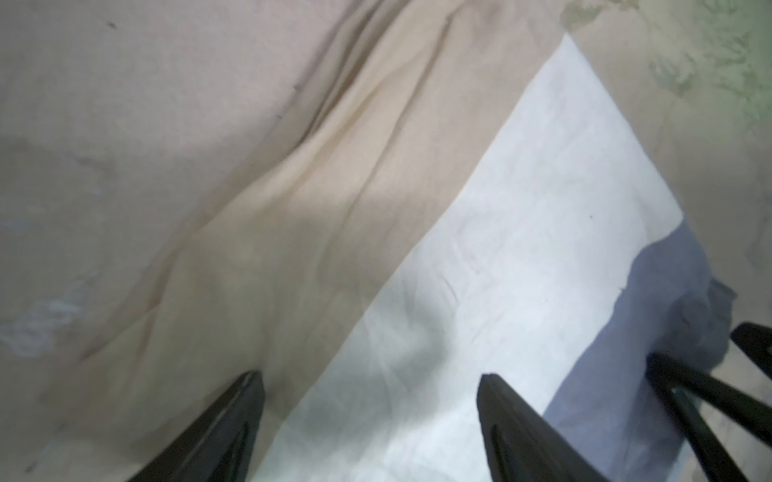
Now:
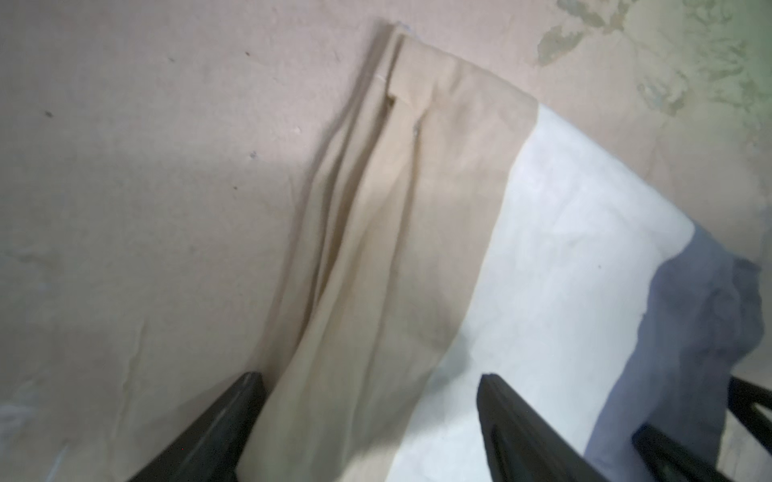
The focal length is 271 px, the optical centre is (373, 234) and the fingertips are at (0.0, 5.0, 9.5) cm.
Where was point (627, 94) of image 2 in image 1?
[639, 71]
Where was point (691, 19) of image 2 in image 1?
[700, 7]
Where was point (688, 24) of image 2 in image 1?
[698, 11]
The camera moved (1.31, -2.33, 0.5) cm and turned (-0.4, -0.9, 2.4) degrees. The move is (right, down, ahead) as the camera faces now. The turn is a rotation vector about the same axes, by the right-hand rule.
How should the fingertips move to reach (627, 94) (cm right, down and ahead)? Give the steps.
Same point in image 1: (639, 71)
Lens distortion: small
Corrected for the turn = (639, 71) rotated by (0.4, 0.9, -2.4) degrees = (641, 55)
Disparity in y = 55 - 94 = -39 px
Pixels from centre = 55 - 234 = -179 px
Depth = (focal length * move down - pixels from centre * move ahead) / disparity = (271 * (-2.33) - (-179) * 0.5) / (-39) = (-631.43 - (-89.5)) / (-39) = -541.93 / (-39) = 13.9 cm
Right of the camera: about 13.1 cm
Down from the camera: about -6.7 cm
From the fingertips = (right, down, depth) - fingertips = (13.1, -6.7, 13.9) - (0.0, 5.0, 9.5) = (13.1, -11.7, 4.4) cm
Would the fingertips close on that exact spot? no
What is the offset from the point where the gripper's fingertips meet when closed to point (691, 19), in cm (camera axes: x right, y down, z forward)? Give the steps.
Same point in image 1: (700, 7)
Lens distortion: small
Corrected for the turn = (700, 7) rotated by (0.4, 0.9, -2.4) degrees = (703, -15)
Disparity in y = -15 - 19 = -34 px
Pixels from centre = -15 - 234 = -249 px
Depth = (focal length * move down - pixels from centre * move ahead) / disparity = (271 * (-2.33) - (-249) * 0.5) / (-34) = (-631.43 - (-124.5)) / (-34) = -506.93 / (-34) = 14.9 cm
Right of the camera: about 17.6 cm
Down from the camera: about -11.1 cm
From the fingertips = (right, down, depth) - fingertips = (17.6, -11.1, 14.9) - (0.0, 5.0, 9.5) = (17.6, -16.1, 5.4) cm
Would the fingertips close on that exact spot? no
